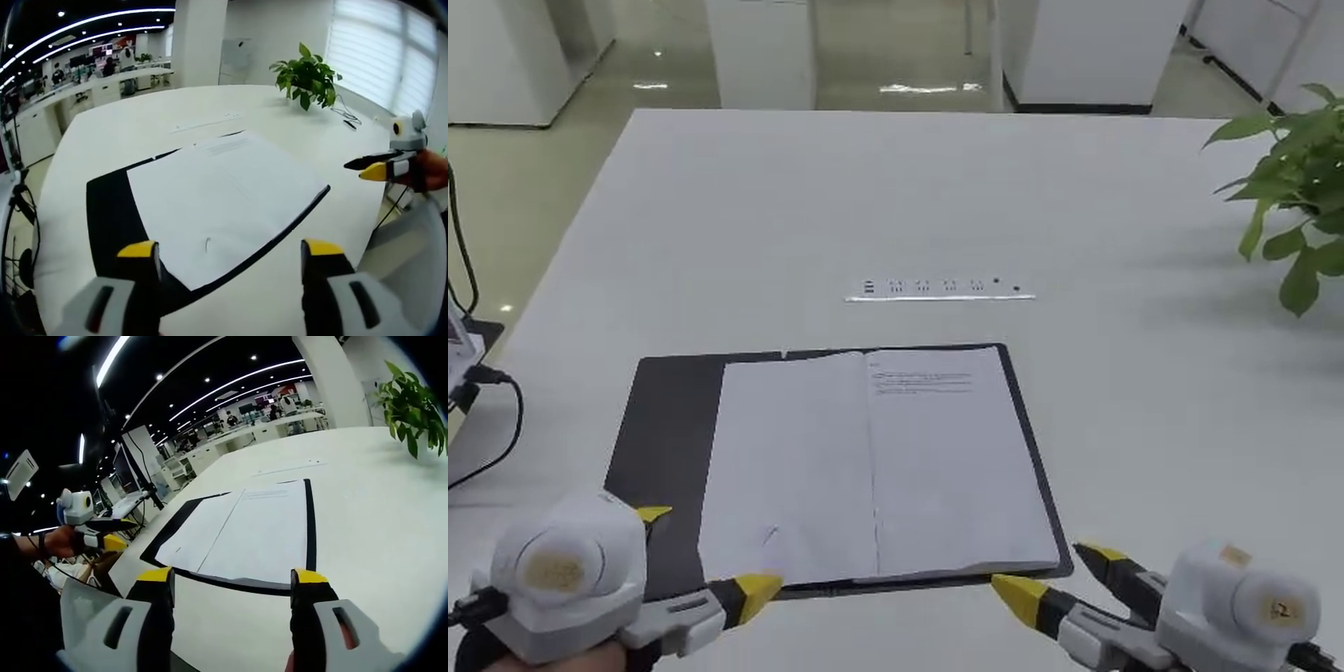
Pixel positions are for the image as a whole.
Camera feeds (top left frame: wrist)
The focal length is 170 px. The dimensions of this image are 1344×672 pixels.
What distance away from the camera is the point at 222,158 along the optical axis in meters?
0.394

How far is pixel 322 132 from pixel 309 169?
0.338 m

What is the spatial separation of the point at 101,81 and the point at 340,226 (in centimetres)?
280.6

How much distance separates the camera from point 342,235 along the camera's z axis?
9.63 inches

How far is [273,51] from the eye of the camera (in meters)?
2.314

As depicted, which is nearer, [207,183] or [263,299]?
[263,299]

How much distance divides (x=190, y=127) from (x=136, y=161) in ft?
0.743

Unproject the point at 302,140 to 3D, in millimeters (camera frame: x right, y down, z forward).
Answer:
(270, -95, 533)

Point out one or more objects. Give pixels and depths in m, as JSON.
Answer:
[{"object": "folder", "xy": [213, 199], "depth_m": 0.299}]

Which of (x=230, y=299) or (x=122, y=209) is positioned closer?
(x=230, y=299)

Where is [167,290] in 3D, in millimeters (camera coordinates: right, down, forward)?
(-76, 162, 169)

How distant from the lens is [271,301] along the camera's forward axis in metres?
0.165

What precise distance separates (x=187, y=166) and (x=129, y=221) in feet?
0.576

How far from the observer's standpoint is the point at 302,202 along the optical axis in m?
0.297

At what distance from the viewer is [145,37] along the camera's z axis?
197.29 inches

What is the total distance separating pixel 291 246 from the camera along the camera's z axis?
9.19 inches

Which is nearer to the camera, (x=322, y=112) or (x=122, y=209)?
(x=122, y=209)

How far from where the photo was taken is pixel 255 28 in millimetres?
2356
